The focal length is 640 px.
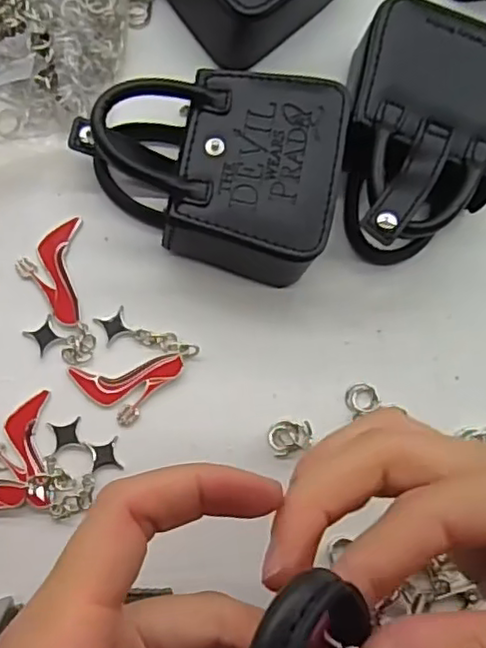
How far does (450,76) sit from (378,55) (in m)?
0.03

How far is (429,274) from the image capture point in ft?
0.97

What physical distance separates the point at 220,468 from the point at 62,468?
10.8cm

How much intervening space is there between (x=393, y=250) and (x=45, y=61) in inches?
6.70

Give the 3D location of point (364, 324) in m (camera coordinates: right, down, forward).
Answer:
(0.052, 0.001, 0.291)

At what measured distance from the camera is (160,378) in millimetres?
263

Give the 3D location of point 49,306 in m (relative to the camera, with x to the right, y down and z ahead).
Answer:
(-0.082, -0.007, 0.263)

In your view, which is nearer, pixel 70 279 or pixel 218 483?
pixel 218 483

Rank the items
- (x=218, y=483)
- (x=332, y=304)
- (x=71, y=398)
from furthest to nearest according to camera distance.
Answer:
(x=332, y=304), (x=71, y=398), (x=218, y=483)

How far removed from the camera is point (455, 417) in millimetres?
285

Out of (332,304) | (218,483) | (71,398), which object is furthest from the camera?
(332,304)

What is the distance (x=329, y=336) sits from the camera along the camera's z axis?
28.7 cm

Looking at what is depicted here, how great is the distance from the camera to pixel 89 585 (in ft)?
0.46

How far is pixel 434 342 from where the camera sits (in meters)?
0.29

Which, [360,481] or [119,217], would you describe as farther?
[119,217]

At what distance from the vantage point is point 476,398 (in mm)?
289

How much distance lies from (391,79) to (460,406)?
0.14m

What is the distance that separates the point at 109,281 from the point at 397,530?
16.5 centimetres

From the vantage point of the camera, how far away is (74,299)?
26.5 centimetres

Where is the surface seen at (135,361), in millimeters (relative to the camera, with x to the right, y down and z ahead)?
(-45, 16, 265)

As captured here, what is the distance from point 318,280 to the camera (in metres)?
0.29

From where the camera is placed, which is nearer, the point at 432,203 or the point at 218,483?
the point at 218,483

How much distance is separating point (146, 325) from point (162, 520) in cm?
12.4
